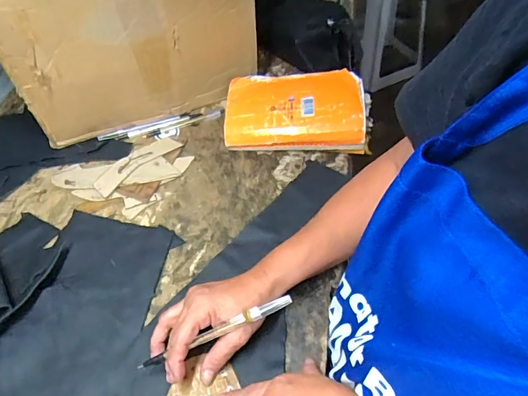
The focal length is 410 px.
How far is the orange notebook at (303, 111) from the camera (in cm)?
61.7
